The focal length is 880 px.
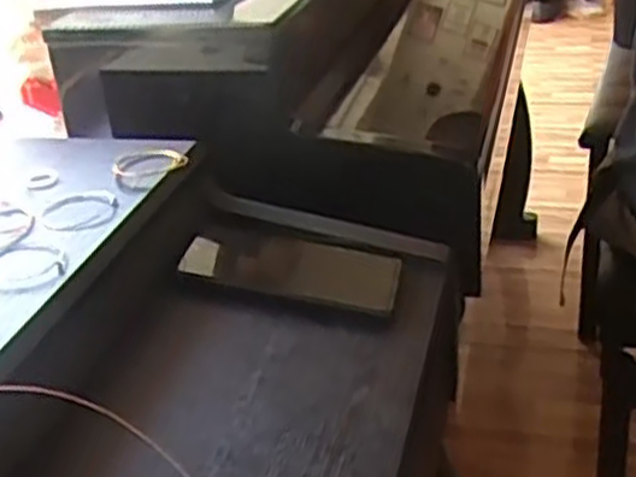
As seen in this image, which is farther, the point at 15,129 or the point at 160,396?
the point at 15,129

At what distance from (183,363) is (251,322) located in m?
0.072

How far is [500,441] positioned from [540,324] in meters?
0.446

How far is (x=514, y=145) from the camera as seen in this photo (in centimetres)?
272.1

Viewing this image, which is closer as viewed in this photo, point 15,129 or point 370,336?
point 370,336

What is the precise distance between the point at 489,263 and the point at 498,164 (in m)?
0.453

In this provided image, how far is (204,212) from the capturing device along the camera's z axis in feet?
2.323

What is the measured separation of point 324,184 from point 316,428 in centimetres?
36.7

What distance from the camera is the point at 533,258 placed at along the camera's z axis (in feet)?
8.201

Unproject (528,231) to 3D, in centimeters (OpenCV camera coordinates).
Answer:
(63.6, -2.0, 268.4)

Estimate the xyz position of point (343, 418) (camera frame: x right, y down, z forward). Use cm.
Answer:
(1.5, 10.8, 52.7)

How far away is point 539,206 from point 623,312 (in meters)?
1.711

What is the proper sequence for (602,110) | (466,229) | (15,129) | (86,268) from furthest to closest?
(602,110)
(15,129)
(466,229)
(86,268)

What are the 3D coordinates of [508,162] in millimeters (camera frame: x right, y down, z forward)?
(585, -235, 2716)

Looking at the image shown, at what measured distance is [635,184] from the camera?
43.31 inches

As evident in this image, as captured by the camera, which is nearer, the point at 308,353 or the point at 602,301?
the point at 308,353

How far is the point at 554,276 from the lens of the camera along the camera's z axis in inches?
92.63

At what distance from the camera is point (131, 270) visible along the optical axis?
0.604 meters

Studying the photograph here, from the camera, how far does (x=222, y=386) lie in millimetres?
546

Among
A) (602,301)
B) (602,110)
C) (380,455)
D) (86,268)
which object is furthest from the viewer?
(602,110)

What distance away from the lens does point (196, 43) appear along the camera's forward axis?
3.047ft

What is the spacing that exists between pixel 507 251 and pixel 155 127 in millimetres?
1768

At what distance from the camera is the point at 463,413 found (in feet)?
6.167
